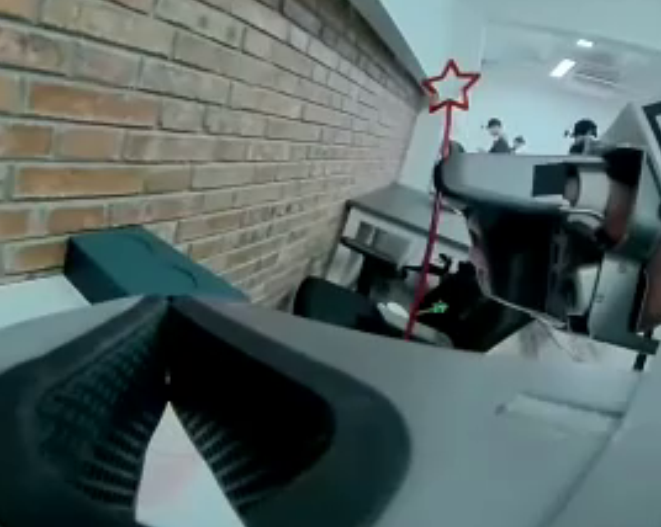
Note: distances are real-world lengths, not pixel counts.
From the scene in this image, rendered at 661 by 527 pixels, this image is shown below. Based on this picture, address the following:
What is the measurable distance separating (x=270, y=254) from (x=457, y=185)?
100.9cm

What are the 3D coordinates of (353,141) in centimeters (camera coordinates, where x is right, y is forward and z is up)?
(11.5, 156.1, 48.7)

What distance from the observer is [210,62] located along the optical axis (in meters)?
0.577

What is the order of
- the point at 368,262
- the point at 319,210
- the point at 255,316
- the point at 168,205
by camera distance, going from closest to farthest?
the point at 255,316, the point at 168,205, the point at 319,210, the point at 368,262

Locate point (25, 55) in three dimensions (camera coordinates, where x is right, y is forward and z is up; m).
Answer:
(-0.330, 0.273, 0.220)

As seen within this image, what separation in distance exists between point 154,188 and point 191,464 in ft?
1.439

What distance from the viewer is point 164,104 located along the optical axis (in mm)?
520

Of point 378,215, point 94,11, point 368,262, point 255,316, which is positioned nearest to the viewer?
point 255,316

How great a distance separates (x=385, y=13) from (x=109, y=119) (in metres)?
0.900

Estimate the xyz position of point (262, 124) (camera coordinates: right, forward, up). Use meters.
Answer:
(-0.144, 0.839, 0.320)

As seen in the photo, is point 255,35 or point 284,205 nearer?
point 255,35

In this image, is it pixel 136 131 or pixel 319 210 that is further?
pixel 319 210

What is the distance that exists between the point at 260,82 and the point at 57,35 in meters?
0.503

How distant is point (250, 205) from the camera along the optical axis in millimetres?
956

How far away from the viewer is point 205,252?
2.829 ft

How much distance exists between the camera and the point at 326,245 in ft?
5.863

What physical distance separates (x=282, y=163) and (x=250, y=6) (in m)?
0.470

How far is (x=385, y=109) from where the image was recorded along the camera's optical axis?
1.867 meters

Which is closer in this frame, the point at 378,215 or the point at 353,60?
the point at 353,60

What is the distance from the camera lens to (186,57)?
1.691 ft

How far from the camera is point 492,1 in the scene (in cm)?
252.0

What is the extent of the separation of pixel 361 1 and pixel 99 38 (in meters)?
0.798

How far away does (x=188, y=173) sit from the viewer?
26.20 inches
